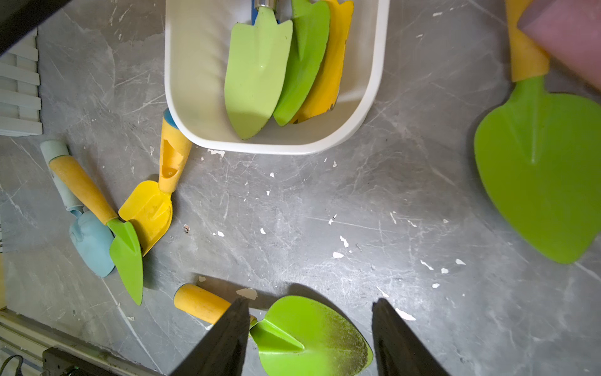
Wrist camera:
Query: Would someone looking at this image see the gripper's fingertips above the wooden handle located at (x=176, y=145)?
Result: no
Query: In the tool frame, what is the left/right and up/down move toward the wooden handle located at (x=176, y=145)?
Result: left by 11.4 cm; up by 3.6 cm
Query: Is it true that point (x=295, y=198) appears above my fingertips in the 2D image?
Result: yes
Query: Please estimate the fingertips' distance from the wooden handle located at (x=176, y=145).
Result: 16.9 cm
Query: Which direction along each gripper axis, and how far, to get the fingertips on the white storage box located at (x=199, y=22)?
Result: left by 9.2 cm; up by 12.6 cm; forward by 15.9 cm
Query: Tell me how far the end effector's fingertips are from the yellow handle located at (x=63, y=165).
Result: 37.4 cm
